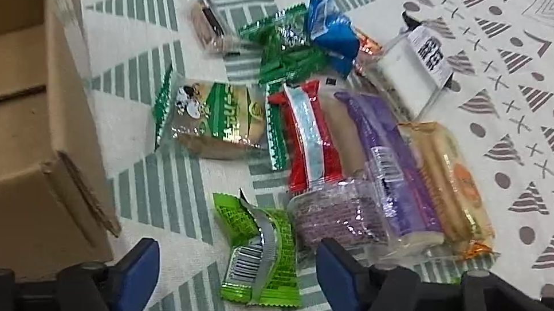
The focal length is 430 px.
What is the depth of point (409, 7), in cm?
36.7
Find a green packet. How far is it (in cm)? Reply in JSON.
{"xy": [249, 270], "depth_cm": 19.7}
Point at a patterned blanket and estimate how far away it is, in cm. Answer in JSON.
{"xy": [551, 125], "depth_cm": 31.3}
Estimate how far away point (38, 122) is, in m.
0.24
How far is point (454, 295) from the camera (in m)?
0.08
